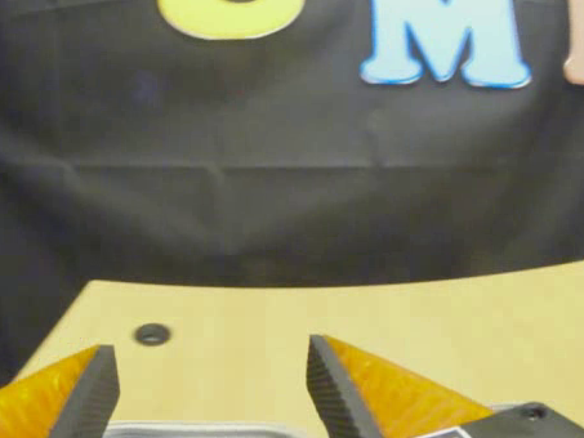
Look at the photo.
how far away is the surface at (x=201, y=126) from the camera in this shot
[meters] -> 0.801 meters or so.
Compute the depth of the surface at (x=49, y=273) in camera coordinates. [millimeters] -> Looks like 885 millimeters.
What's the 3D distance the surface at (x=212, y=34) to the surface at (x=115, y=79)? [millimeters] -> I'd say 234 millimeters.
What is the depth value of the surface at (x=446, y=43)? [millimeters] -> 791 millimeters.
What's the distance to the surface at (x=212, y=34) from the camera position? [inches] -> Roughly 29.8 inches.
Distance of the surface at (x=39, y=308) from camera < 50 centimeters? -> no
